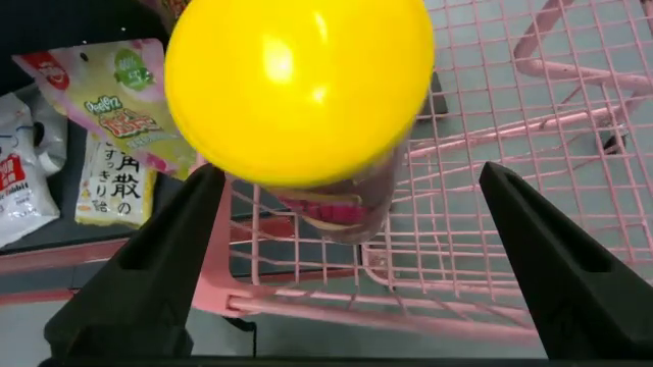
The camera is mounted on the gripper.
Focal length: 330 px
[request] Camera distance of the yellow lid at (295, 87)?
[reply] 3.0 inches.
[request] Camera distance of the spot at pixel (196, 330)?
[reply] 35.0 inches.
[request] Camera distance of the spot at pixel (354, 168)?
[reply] 3.2 inches.
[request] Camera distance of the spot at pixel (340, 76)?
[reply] 3.0 inches.
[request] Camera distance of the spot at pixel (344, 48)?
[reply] 3.0 inches.
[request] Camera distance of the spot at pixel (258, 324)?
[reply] 35.8 inches.
